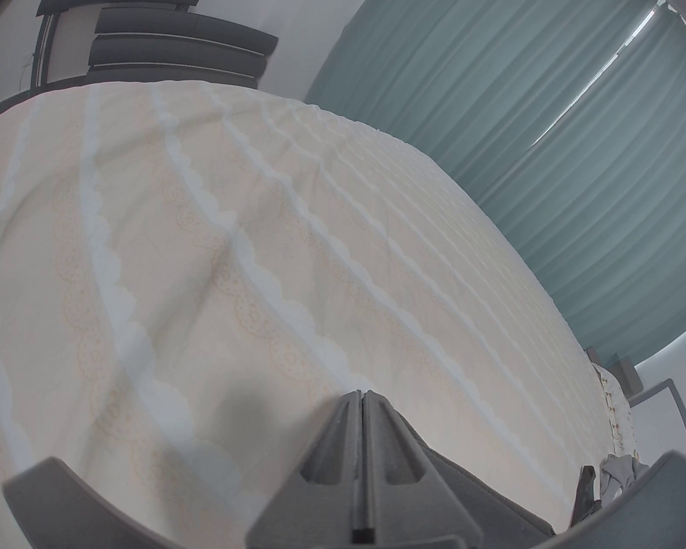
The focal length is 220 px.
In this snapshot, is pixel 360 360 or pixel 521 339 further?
pixel 521 339

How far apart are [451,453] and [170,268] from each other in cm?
20.7

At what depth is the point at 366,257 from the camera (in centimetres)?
19.6

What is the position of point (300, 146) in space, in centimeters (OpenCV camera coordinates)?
(-5.8, -16.9, 27.2)

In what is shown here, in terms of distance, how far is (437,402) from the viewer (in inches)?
5.40

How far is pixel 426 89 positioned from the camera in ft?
3.709

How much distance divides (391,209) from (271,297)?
222 mm

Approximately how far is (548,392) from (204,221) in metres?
0.483

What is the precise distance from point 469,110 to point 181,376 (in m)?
1.613

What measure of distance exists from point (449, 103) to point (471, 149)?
0.325 meters

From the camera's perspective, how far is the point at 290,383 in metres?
0.102

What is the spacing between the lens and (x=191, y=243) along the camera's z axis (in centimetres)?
11.8

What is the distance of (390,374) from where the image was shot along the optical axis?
13.4 centimetres

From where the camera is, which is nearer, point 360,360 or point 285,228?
point 360,360

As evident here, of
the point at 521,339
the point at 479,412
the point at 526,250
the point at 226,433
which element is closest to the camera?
the point at 226,433

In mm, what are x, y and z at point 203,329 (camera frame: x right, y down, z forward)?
(-67, 25, 96)

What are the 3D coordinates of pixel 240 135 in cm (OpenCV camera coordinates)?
(-11.7, -15.5, 21.7)

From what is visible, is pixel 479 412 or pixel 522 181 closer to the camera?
pixel 479 412

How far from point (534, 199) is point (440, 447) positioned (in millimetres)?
1437

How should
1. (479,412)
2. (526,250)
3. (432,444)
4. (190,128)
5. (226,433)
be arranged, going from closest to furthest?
1. (226,433)
2. (432,444)
3. (479,412)
4. (190,128)
5. (526,250)

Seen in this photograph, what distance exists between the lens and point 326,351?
12.2cm

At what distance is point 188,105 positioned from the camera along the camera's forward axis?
0.633 feet

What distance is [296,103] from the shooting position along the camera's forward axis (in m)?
0.367
